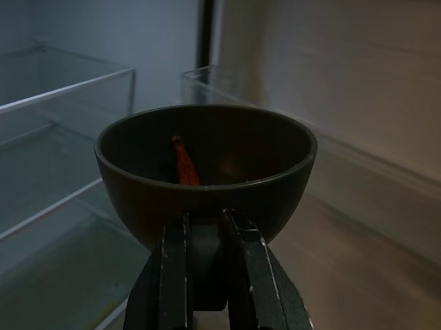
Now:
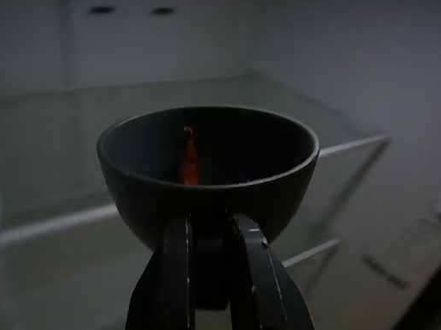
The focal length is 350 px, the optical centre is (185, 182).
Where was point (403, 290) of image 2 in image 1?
hidden
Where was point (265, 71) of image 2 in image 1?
[48, 43]
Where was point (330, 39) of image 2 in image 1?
[80, 5]
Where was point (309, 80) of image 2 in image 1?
[79, 41]
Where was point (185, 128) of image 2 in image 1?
moved
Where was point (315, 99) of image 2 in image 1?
[87, 55]
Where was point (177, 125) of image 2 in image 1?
moved
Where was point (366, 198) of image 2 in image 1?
hidden
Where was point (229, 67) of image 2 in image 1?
[16, 45]
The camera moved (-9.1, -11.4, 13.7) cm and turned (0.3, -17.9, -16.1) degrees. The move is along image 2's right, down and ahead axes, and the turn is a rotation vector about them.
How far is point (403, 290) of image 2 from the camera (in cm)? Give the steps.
Match in image 1: hidden, so can't triangulate
Estimated depth ≈ 44.1 cm
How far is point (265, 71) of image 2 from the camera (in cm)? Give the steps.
Match in image 1: (48, 43)
Lens distortion: small
Without the rotation = (48, 43) rotated by (-0.3, 17.9, 16.1) degrees = (203, 36)
Disparity in x = 203 − 265 = -62 px
Pixels from centre = 203 − 185 = 18 px
Depth = (focal length × move right − pixels from centre × move ahead) / disparity = (350 × (-9.1) − 18 × 13.7) / (-62) = (-3185 − 246.6) / (-62) = -3431.6 / (-62) = 55.3 cm
